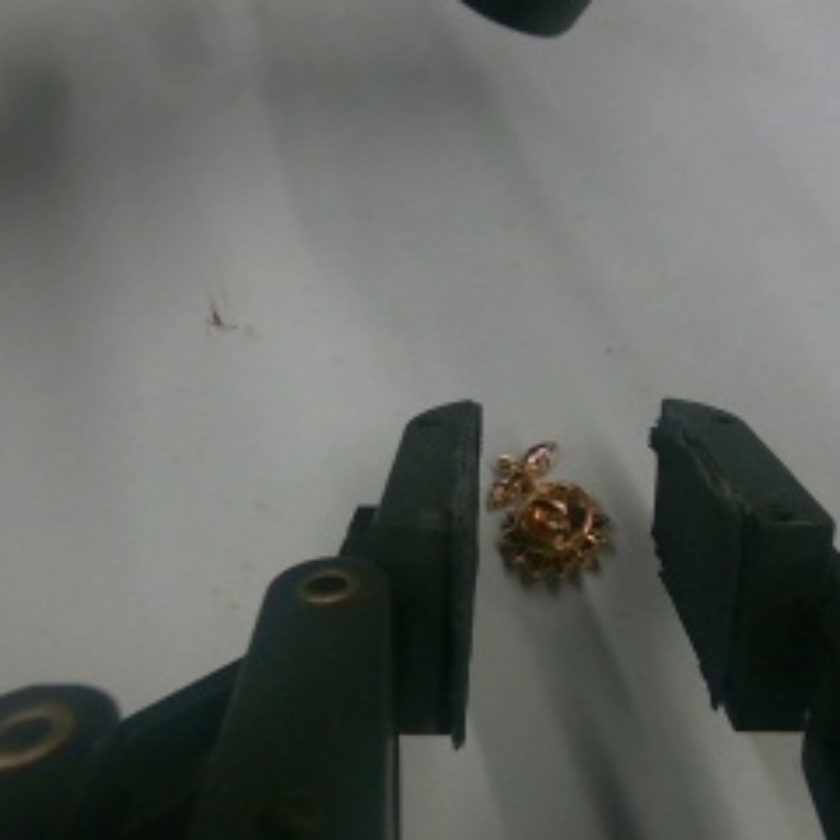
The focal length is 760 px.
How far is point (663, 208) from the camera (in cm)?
14.7
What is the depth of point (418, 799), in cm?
9.6
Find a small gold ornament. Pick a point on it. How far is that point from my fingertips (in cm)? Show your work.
Where the fingertips would meet: pixel (562, 463), depth ≈ 11.2 cm
Small gold ornament: pixel (551, 523), depth ≈ 11.2 cm
Forward = object depth - fingertip depth = 11.2 - 11.2 = 0.0 cm
Right of the fingertips ≈ -0.2 cm
Down from the fingertips ≈ 0.9 cm
Distance = √(forward² + right² + down²) = √(0.0² + (-0.2)² + 0.9²) = 0.9 cm
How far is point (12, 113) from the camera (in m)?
0.170
